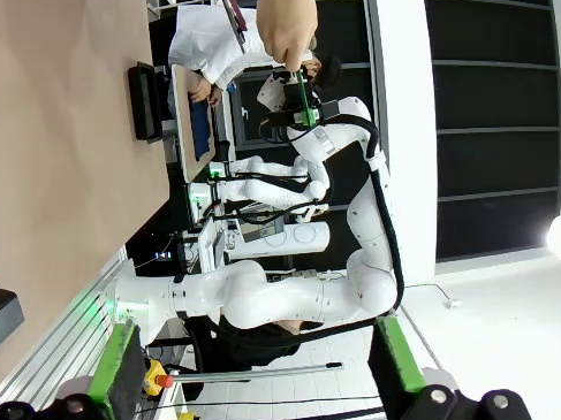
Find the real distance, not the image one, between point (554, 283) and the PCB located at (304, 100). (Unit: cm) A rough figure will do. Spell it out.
five hundred fifty centimetres
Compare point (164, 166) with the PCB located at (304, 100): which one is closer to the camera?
the PCB located at (304, 100)
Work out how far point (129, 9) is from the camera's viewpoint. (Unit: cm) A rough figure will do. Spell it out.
eighty-seven centimetres
